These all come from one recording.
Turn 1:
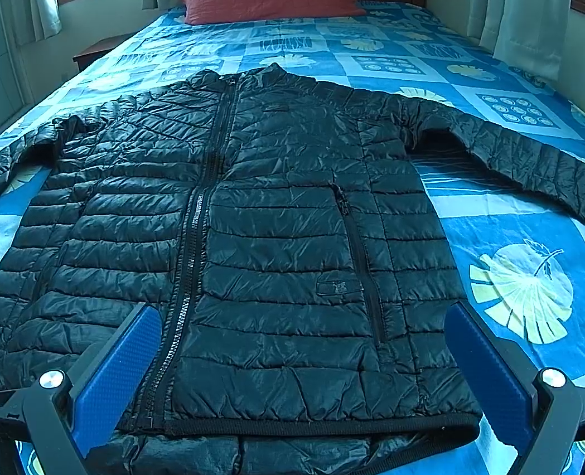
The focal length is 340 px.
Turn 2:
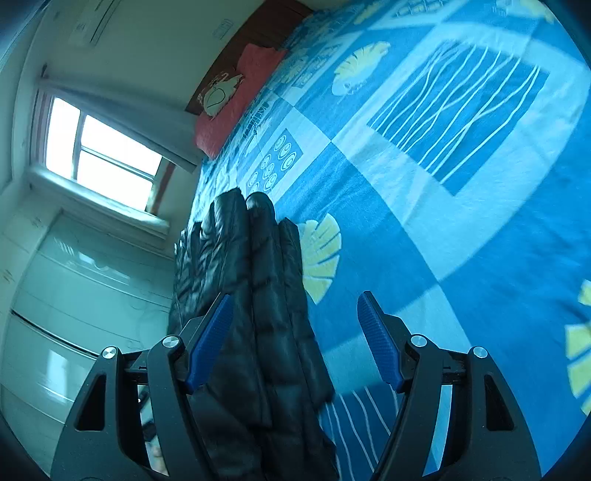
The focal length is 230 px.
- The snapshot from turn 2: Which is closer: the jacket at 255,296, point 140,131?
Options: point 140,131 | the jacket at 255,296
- the jacket at 255,296
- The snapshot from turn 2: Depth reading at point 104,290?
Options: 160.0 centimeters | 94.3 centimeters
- 160.0 centimeters
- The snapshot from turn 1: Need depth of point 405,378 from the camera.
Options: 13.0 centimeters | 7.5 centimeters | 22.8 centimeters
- 22.8 centimeters
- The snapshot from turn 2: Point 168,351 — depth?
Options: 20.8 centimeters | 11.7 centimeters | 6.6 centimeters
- 6.6 centimeters
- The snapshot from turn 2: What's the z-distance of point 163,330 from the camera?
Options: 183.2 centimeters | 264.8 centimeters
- 183.2 centimeters
